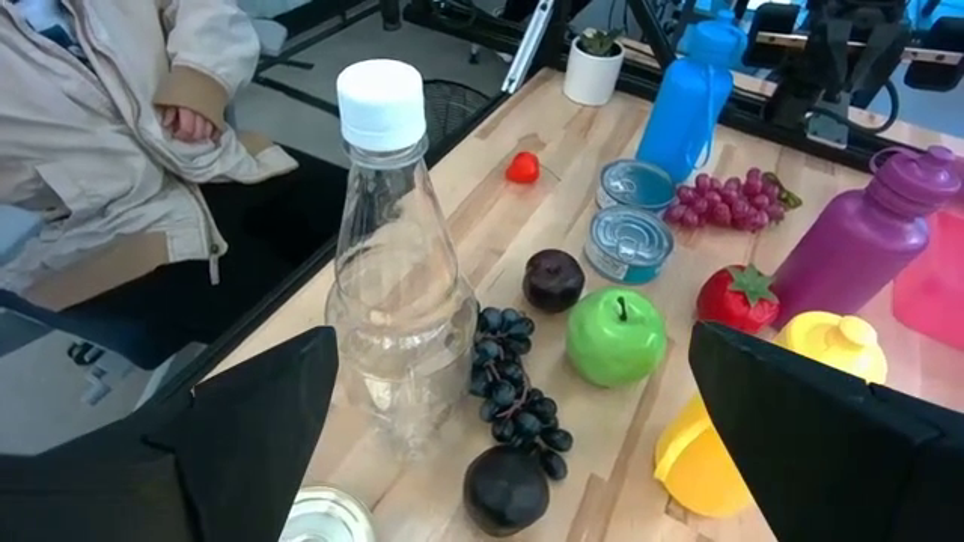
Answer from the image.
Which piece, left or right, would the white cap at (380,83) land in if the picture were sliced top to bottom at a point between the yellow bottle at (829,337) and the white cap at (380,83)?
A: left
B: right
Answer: A
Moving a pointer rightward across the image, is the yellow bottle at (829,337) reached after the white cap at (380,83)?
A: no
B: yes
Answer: B
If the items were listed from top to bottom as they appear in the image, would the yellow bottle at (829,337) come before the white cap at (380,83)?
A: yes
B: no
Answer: B
